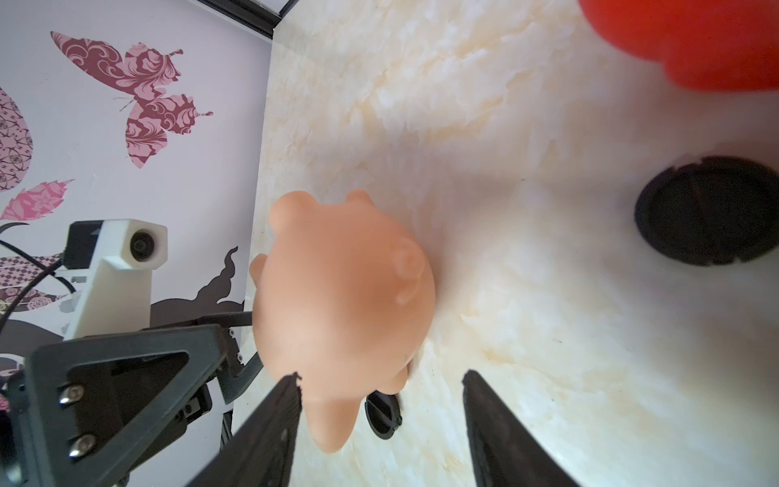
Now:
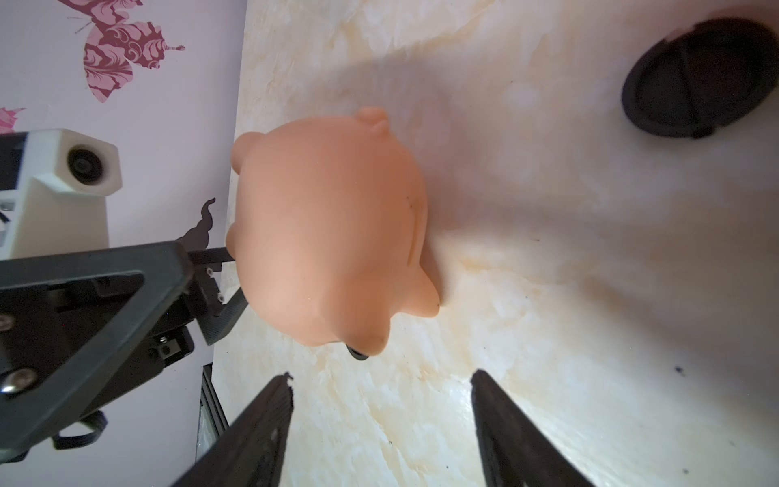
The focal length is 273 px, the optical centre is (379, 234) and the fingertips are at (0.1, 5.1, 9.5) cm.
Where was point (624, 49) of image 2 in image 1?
[633, 165]
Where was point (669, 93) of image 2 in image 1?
[683, 218]
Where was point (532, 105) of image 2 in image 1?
[545, 205]
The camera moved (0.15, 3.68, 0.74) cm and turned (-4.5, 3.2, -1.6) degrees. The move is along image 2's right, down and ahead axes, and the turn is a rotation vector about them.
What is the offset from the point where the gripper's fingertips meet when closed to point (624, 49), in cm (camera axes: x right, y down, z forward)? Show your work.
Same point in image 1: (633, 165)
Lens distortion: small
Corrected for the turn = (633, 165) rotated by (4.5, -3.2, 1.6) degrees = (613, 152)
Parallax in y = 152 - 49 = 103 px
Pixels from centre = 152 - 234 = -82 px
Depth = (focal length * move down - pixels from centre * move ahead) / parallax = (273 * 3.68 - (-82) * 0.74) / 103 = (1004.64 - (-60.68)) / 103 = 1065.32 / 103 = 10.3 cm
Right of the camera ~ 9.3 cm
Down from the camera ~ -6.5 cm
Offset = (right, down, depth) - fingertips = (9.3, -6.5, 10.3) - (0.1, 5.1, 9.5) = (9.2, -11.6, 0.8) cm
If I closed now, would that point be between the fingertips? no
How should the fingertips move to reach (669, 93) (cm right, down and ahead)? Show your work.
Same point in image 1: (683, 218)
Lens distortion: small
Corrected for the turn = (683, 218) rotated by (4.5, -3.2, 1.6) degrees = (653, 206)
Parallax in y = 206 - 93 = 113 px
Pixels from centre = 206 - 234 = -28 px
Depth = (focal length * move down - pixels from centre * move ahead) / parallax = (273 * 3.68 - (-28) * 0.74) / 113 = (1004.64 - (-20.72)) / 113 = 1025.36 / 113 = 9.1 cm
Right of the camera ~ 9.8 cm
Down from the camera ~ -4.3 cm
Offset = (right, down, depth) - fingertips = (9.8, -4.3, 9.1) - (0.1, 5.1, 9.5) = (9.7, -9.4, -0.4) cm
If I closed now, would that point be between the fingertips? no
